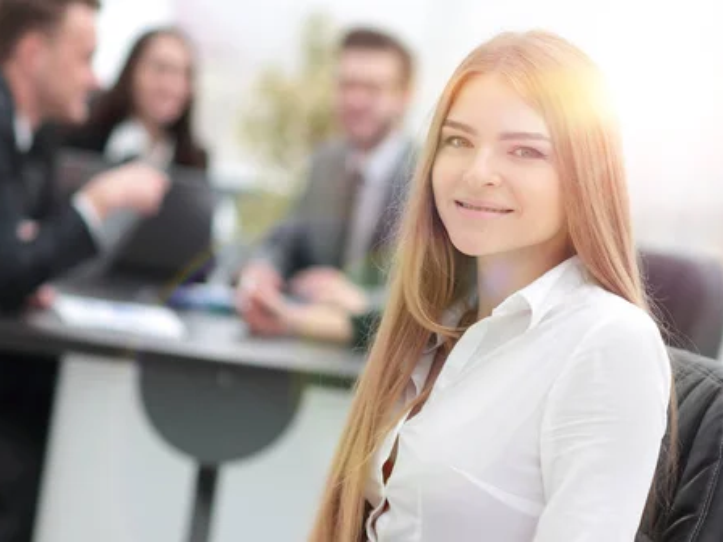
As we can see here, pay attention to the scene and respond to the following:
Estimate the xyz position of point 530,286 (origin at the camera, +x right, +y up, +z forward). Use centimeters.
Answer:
(17, -2, 107)

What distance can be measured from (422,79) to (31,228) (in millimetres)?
4186

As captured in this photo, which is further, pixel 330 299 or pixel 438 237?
pixel 330 299

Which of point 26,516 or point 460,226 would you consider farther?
point 26,516

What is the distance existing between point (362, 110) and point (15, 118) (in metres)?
1.38

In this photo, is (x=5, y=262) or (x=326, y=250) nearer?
(x=5, y=262)

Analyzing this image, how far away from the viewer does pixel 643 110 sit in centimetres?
542

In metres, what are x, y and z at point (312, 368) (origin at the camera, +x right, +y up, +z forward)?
(-0.10, -0.20, 2.29)

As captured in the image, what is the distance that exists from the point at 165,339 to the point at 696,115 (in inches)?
150

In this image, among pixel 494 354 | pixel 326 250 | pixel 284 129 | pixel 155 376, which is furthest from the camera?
pixel 284 129

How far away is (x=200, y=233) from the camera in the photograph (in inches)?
125

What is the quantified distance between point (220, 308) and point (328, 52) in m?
3.74

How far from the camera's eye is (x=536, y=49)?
1039 millimetres

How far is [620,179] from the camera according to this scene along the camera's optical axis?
1020mm

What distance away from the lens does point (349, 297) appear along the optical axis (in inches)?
106

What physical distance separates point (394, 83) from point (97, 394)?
64.1 inches

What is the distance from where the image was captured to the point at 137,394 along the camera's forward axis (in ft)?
8.45

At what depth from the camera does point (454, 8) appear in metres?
6.92

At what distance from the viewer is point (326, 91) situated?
5888mm

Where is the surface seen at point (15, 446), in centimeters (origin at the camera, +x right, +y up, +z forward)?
(-82, -41, 262)

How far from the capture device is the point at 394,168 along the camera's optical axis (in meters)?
3.39

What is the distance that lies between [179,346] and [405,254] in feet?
4.00

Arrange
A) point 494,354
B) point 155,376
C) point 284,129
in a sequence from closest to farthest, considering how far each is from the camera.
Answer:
point 494,354 < point 155,376 < point 284,129
